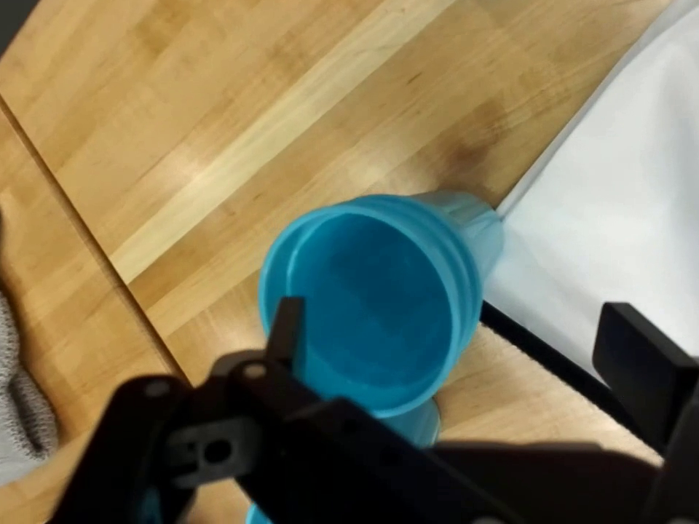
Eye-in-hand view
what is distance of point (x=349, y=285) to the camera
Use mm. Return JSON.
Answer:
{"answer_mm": 220}
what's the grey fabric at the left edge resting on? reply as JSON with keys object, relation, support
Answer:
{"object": "grey fabric", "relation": "on", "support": "wooden surface"}
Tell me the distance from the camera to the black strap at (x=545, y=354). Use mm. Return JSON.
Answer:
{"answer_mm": 297}
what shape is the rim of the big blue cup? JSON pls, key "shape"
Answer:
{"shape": "round"}
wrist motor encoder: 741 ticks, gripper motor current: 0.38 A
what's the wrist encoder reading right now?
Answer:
741 ticks
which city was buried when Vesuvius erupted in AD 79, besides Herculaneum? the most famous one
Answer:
Pompeii
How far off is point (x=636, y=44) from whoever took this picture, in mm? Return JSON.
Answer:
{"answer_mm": 252}
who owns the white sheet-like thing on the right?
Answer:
Can't tell who owns it from a photo.
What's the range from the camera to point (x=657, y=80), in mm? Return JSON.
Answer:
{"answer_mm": 252}
